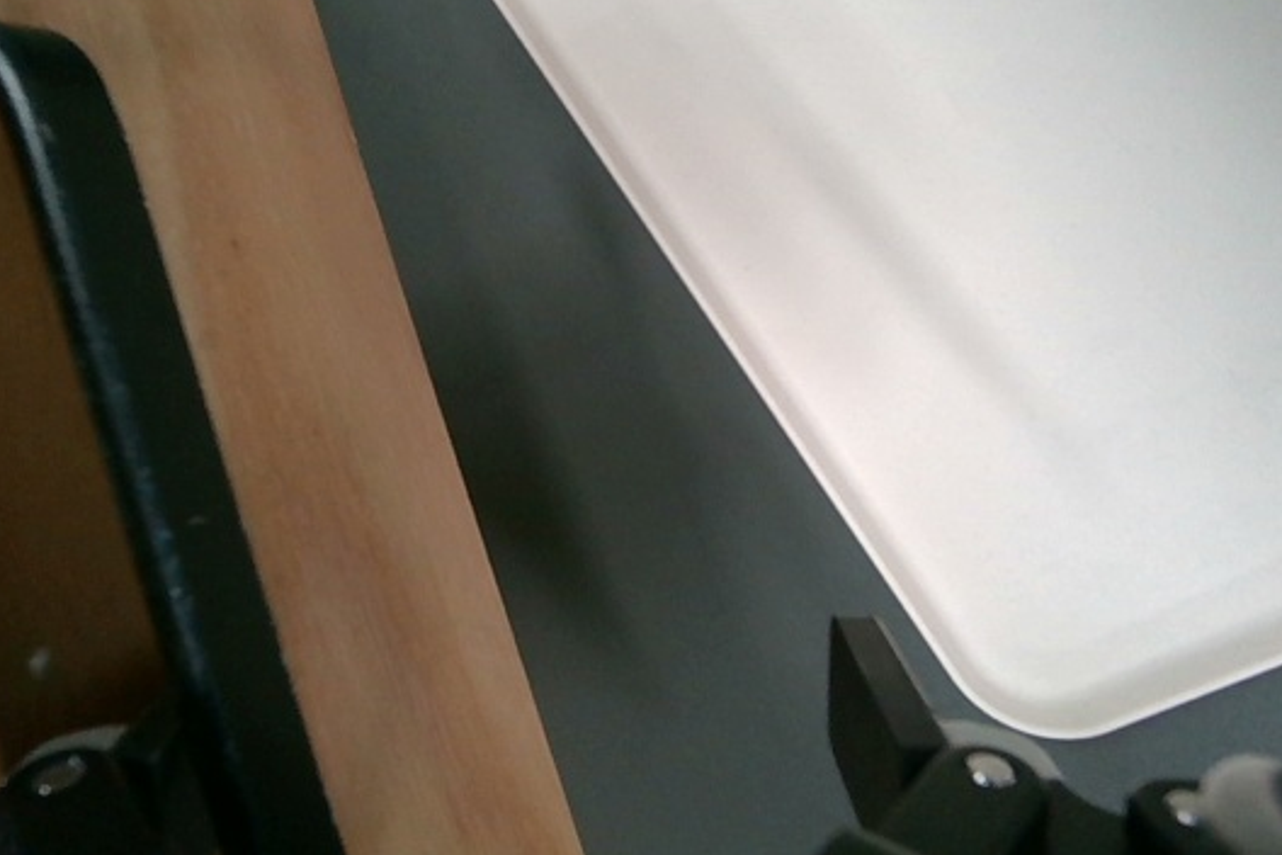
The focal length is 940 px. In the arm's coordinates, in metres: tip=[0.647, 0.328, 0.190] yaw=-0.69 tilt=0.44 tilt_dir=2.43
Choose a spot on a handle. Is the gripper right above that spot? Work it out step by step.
Handle: at (129, 411)
Where the gripper would land: (820, 393)
Gap right in the image: about -0.024 m
Gap up in the image: about 0.048 m
Image right, in the arm's axes = (cos(yaw), sin(yaw)) = (cos(-0.69), sin(-0.69)) = (0.771, -0.637)
Image up, in the arm's axes = (-sin(yaw), cos(yaw)) = (0.637, 0.771)
Move = gap right * image right + gap up * image up = -0.024 * (0.771, -0.637) + 0.048 * (0.637, 0.771) = (0.012, 0.052) m
Goal = tip + move = (0.647, 0.328) + (0.012, 0.052) = (0.659, 0.380) m
Distance to move = sqrt(0.012^2 + 0.052^2) = 0.053 m
Lined up (within 0.02 m)? 0.053 >= 0.02, so no
